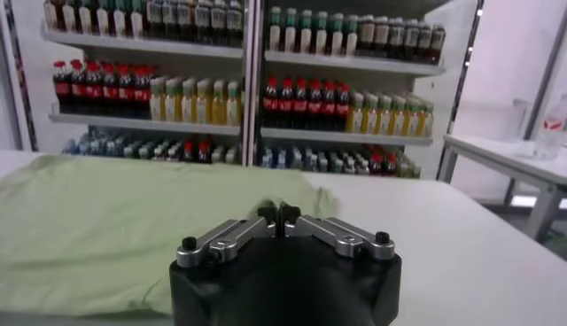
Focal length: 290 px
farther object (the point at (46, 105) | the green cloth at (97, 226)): the point at (46, 105)
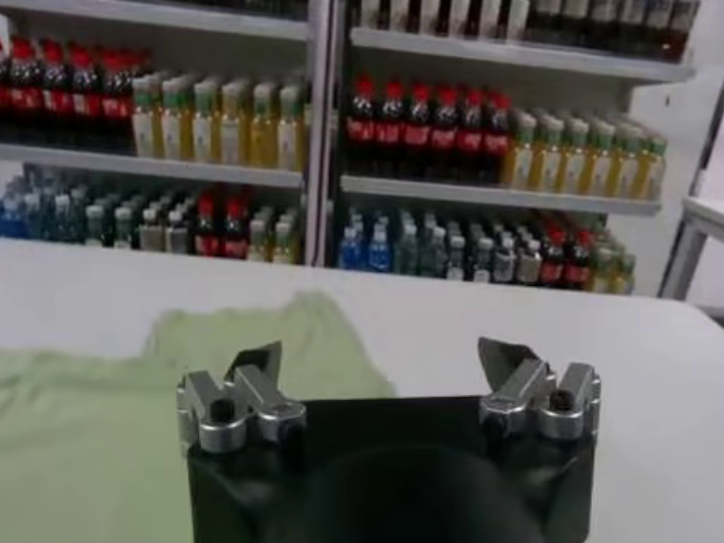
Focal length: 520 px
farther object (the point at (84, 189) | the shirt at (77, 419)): the point at (84, 189)
